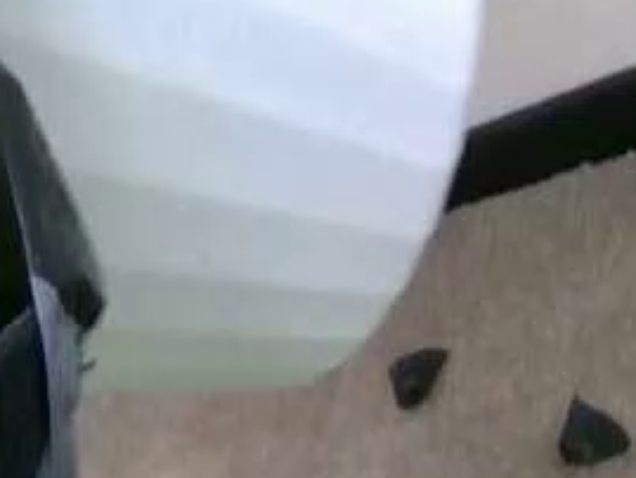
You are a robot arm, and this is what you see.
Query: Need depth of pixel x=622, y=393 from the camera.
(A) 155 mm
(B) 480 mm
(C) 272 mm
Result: B
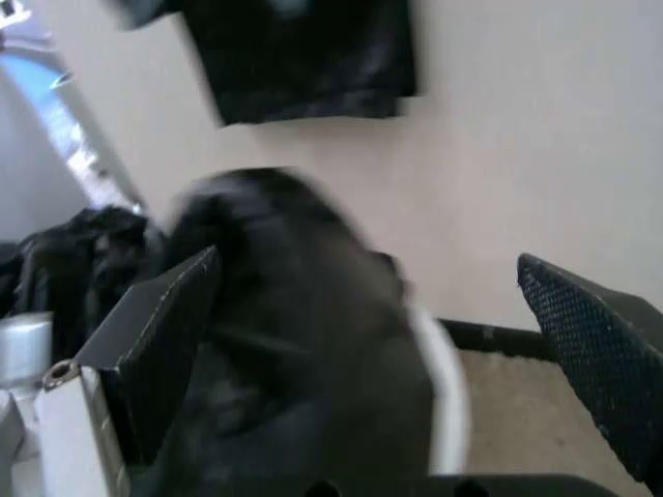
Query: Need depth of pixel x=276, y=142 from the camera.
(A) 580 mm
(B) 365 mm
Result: A
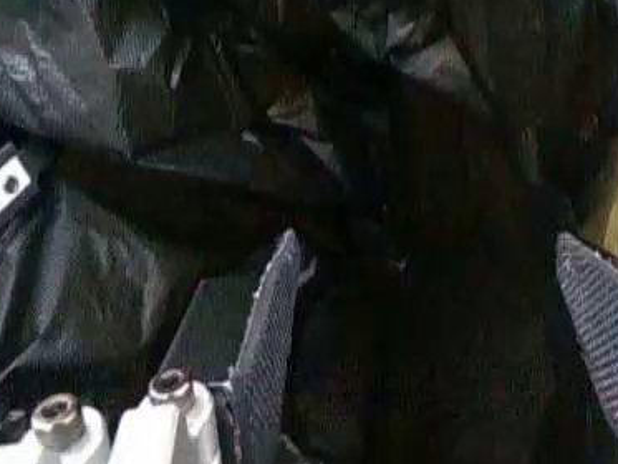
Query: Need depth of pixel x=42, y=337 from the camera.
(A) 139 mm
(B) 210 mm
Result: B
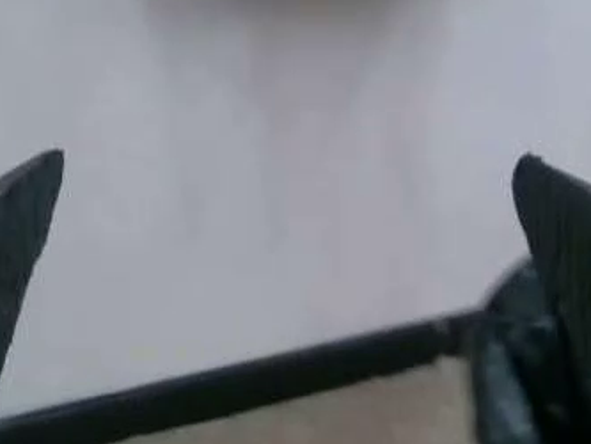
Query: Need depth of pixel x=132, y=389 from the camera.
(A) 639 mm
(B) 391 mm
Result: A
